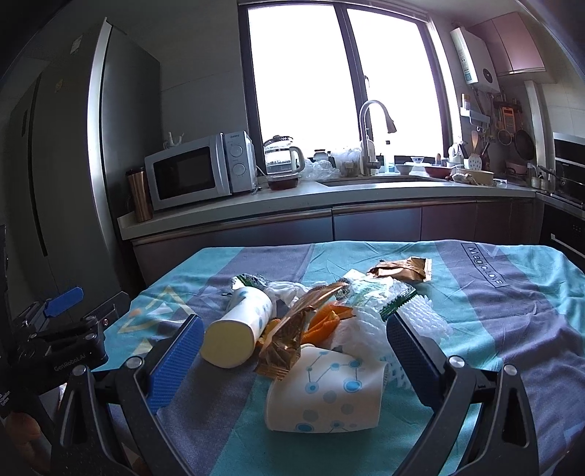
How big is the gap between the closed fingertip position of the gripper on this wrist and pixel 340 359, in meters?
0.07

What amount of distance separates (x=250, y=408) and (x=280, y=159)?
105.4 centimetres

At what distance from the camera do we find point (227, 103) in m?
0.99

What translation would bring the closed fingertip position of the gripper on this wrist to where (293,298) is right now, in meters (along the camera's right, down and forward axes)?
(-0.002, 0.018, 0.137)

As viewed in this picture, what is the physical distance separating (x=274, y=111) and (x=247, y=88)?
22.9cm

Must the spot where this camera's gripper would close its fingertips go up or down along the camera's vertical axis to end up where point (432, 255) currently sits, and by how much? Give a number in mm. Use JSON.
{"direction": "up", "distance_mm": 33}

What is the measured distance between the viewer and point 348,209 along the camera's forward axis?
27.03 inches

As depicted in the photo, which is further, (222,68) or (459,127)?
(459,127)

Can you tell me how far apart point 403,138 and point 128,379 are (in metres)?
1.66

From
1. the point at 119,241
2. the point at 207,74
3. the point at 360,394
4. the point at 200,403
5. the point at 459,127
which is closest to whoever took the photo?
the point at 360,394

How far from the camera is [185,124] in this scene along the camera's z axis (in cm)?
100.1

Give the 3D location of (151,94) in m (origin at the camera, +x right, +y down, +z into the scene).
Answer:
(-0.770, -0.859, 0.794)

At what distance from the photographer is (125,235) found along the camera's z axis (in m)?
0.65

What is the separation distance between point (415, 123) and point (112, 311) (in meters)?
1.76

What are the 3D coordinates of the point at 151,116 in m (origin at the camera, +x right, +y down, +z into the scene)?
(-0.752, -0.726, 0.847)

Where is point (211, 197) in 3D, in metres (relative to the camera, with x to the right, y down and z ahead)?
(-0.320, -0.219, 0.816)

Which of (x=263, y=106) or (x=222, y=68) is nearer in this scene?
(x=222, y=68)

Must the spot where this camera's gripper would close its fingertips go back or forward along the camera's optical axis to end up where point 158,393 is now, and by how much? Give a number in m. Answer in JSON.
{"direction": "back", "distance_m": 0.068}

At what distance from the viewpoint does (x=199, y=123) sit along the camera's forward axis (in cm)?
101.4

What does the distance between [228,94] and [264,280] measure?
1.15 meters

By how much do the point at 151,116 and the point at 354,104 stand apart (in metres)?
1.19

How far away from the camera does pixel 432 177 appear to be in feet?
3.27

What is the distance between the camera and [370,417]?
11.0 cm

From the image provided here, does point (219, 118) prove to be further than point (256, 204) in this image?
Yes

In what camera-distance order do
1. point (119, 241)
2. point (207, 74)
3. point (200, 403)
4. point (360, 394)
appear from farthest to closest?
point (207, 74)
point (119, 241)
point (200, 403)
point (360, 394)

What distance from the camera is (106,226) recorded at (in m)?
0.57

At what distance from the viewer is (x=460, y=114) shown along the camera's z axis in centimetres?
103.4
